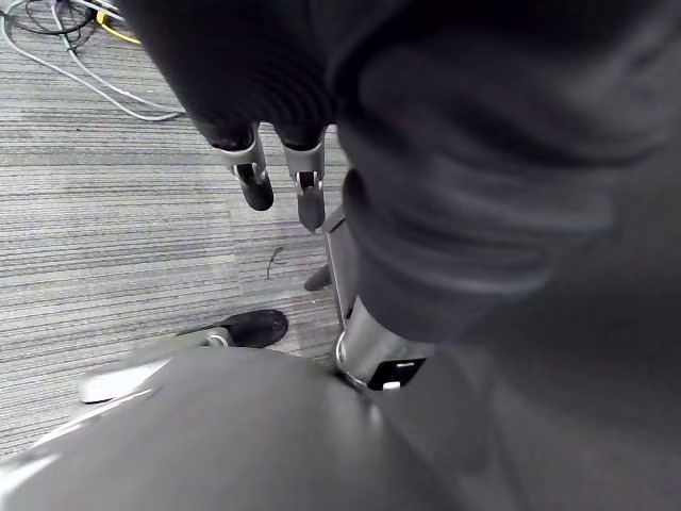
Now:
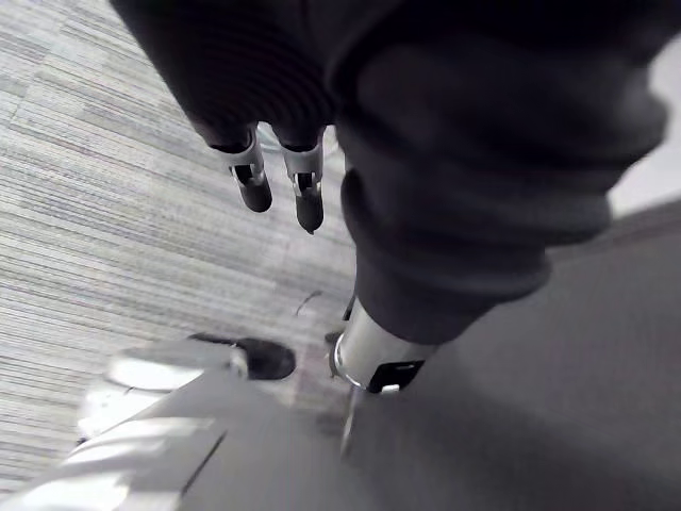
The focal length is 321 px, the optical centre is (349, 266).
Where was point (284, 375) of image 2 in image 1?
[281, 334]
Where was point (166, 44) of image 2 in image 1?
on the gripper
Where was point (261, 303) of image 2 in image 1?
[228, 280]
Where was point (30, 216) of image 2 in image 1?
out of view
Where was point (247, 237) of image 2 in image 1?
[184, 222]
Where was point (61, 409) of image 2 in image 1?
hidden
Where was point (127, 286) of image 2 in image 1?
[85, 318]
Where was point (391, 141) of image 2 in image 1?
on the gripper
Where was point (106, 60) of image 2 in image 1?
out of view
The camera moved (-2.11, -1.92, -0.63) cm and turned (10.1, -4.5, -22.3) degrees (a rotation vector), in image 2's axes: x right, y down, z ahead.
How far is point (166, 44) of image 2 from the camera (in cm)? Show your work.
In image 1: it moves with the camera, so can't triangulate
Depth ≈ 6.0 cm
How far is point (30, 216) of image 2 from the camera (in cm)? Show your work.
In image 1: out of view, so can't triangulate
Depth ≈ 46.6 cm
